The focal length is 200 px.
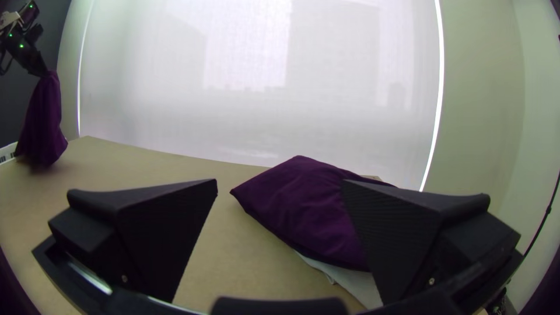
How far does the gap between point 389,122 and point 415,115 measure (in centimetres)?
12.1

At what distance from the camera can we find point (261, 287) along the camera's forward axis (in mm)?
179

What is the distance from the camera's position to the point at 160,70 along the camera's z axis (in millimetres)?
657

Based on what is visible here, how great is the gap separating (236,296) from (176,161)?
45.2 centimetres

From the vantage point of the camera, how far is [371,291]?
152 mm

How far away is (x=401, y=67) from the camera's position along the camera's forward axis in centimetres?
58.9

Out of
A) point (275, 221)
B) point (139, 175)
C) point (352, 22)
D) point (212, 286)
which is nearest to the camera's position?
point (212, 286)

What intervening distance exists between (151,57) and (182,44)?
0.535ft

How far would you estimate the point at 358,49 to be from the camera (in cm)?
59.2

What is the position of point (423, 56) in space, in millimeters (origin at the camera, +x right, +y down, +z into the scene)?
(536, -289, 571)

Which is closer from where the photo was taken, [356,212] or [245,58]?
[356,212]

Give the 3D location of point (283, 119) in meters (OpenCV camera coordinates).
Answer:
(0.009, -0.045, 0.656)

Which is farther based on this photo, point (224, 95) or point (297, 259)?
point (224, 95)

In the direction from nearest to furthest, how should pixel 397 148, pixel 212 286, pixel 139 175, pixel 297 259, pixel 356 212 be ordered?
pixel 356 212
pixel 212 286
pixel 297 259
pixel 139 175
pixel 397 148

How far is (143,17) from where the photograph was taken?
2.027 ft

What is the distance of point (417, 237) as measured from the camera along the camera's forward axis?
0.146 feet

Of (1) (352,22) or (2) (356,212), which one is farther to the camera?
(1) (352,22)

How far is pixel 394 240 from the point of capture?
0.182 ft

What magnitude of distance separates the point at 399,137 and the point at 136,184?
0.813 m

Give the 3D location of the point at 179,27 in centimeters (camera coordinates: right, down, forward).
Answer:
(-38.6, -40.9, 62.0)

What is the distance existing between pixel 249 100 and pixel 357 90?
35.8 centimetres

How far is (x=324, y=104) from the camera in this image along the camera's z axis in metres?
0.637

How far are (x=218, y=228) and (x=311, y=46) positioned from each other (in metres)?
0.576
